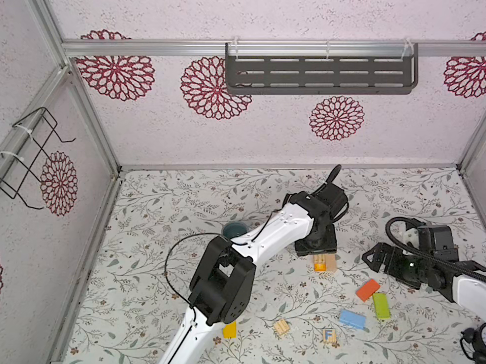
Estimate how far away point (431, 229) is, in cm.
72.3
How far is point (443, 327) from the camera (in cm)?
89.9
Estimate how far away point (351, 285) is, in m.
0.968
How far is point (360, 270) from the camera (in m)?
1.000
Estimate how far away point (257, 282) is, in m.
0.971
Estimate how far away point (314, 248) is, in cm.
86.5
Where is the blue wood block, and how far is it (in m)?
(347, 317), 0.902 m
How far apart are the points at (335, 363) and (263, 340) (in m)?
0.173
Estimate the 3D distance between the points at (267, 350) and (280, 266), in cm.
22.5
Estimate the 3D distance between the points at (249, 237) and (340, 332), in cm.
40.5
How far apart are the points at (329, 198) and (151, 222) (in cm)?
57.0
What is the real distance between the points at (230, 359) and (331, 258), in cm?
36.2
